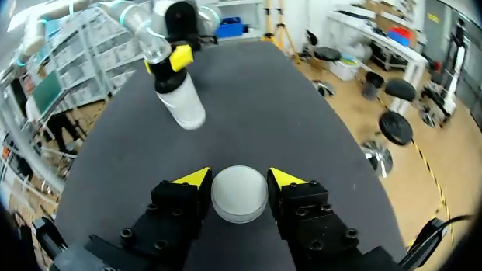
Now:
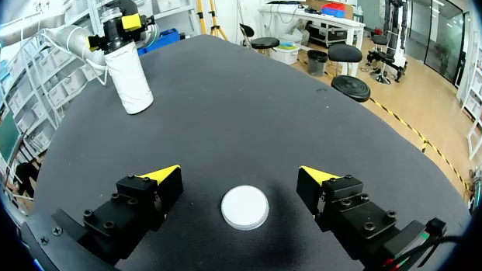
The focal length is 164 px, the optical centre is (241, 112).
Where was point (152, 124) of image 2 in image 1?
[201, 150]
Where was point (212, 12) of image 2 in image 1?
[279, 9]
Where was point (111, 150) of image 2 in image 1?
[159, 161]
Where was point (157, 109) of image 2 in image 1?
[207, 134]
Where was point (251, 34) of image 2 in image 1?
[315, 42]
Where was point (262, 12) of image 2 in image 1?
[330, 18]
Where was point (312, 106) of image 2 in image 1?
[341, 180]
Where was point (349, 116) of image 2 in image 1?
[366, 200]
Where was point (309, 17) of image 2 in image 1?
[374, 37]
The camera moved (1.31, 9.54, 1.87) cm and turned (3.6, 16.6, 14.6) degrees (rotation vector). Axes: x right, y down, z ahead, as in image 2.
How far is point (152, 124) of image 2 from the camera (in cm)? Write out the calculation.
Match in image 1: (201, 150)
Lens distortion: too large to triangulate
Depth by eye ≈ 24.0 cm
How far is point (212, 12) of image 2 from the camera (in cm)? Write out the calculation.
Match in image 1: (279, 9)
Lens distortion: too large to triangulate
Depth by eye ≈ 172.3 cm
